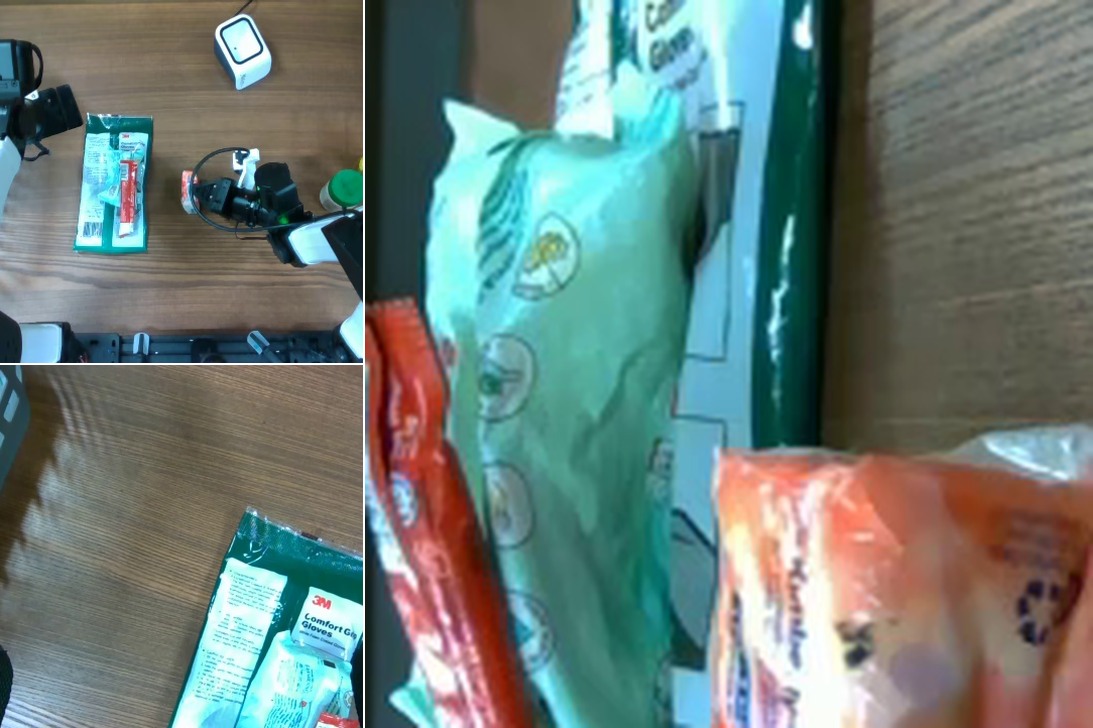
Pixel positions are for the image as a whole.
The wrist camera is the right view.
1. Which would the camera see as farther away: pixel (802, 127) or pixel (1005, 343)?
Pixel (802, 127)
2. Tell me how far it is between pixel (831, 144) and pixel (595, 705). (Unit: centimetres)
9.2 cm
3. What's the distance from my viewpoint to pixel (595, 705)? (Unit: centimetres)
20.2 cm
